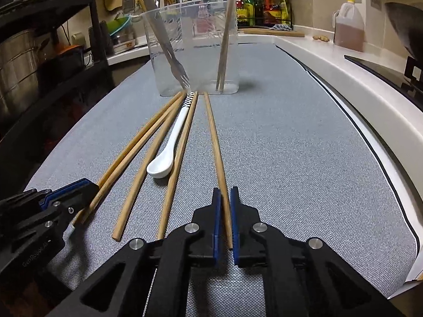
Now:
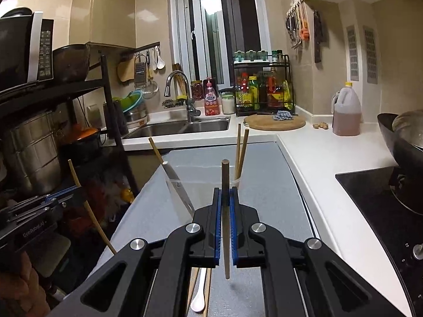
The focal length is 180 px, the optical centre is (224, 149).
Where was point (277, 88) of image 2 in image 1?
[275, 5]
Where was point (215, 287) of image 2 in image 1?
[194, 142]
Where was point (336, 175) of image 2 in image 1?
[346, 56]
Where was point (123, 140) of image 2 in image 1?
[107, 57]
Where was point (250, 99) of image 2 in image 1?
[245, 14]
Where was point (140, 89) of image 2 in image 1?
[128, 15]
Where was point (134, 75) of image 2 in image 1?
[122, 2]
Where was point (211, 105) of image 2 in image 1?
[203, 22]
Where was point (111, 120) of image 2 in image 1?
[95, 34]
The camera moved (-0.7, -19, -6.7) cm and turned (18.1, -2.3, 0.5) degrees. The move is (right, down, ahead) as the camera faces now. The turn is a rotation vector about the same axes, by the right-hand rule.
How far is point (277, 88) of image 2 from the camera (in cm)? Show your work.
Match in image 1: (275, 5)
Lens distortion: too large to triangulate
Depth by eye ≈ 111.0 cm
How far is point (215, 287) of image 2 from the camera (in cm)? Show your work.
Match in image 1: (194, 142)
Lens distortion: too large to triangulate
Depth by eye ≈ 24.4 cm
